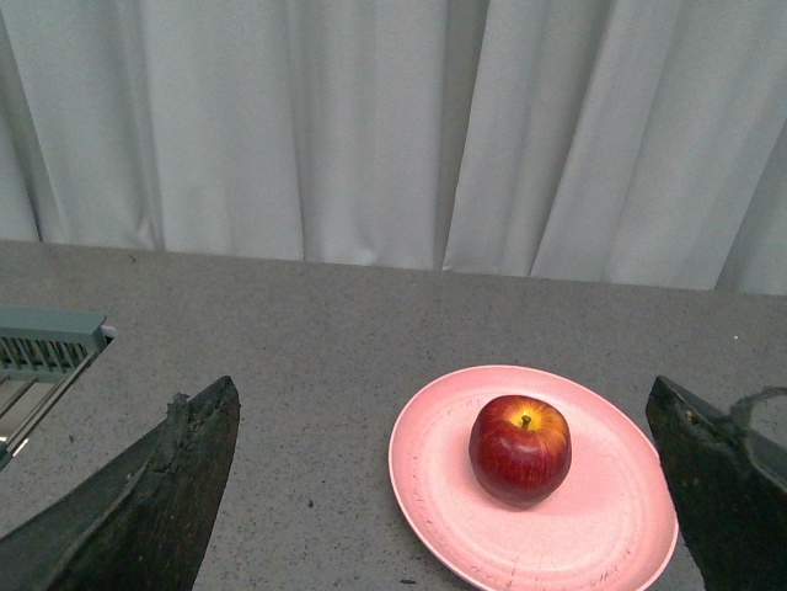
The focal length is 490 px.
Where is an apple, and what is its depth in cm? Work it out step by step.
Position in the image: (520, 436)
Endpoints: (495, 497), (543, 402)
Span in pixels = sqrt((543 - 495)^2 + (497 - 402)^2) = 106 px
Real span: about 8.1 cm
Depth = focal length * real span / span in pixels = 490 * 8.1 / 106 = 37.4 cm
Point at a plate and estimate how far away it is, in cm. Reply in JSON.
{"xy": [603, 532], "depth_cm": 37.1}
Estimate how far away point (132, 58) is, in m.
0.59
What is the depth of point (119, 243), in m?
0.72
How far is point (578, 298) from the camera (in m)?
0.67
